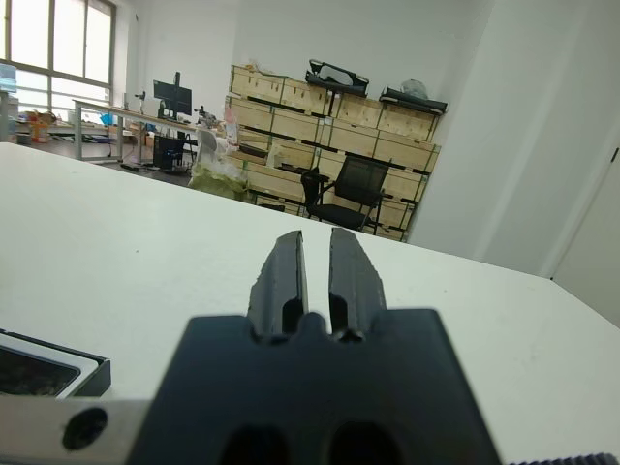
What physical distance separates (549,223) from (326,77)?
2.028 meters

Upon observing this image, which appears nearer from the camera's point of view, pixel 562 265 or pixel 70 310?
pixel 70 310

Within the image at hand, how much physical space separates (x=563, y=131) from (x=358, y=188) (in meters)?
1.393

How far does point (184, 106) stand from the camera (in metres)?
3.160

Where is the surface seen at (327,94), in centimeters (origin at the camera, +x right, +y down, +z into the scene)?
(6.7, -132.0, 245.8)

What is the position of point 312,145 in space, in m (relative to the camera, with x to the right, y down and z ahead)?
(-0.068, -0.921, 2.571)

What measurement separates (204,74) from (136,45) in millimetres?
1021

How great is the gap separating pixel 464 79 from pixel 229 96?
1963mm

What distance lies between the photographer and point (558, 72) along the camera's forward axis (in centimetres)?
180.0

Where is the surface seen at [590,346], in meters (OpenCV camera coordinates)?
(0.384, 0.139, 0.399)

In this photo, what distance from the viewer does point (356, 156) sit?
7.577ft

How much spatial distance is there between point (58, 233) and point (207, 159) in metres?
2.204

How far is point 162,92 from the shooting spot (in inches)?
122.10

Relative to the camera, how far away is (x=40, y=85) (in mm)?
3343

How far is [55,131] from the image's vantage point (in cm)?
332.2

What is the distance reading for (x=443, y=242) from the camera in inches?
89.23

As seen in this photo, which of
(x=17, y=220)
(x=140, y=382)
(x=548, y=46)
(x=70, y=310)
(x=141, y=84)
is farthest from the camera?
(x=141, y=84)

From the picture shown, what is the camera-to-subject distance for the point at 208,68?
320.5cm

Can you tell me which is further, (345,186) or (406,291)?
(345,186)

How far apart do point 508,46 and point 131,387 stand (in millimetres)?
2575

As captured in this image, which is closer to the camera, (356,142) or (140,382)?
(140,382)

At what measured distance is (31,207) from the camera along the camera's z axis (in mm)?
396

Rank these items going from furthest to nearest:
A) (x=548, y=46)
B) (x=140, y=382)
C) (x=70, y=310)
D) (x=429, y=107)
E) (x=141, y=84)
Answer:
(x=141, y=84), (x=429, y=107), (x=548, y=46), (x=70, y=310), (x=140, y=382)
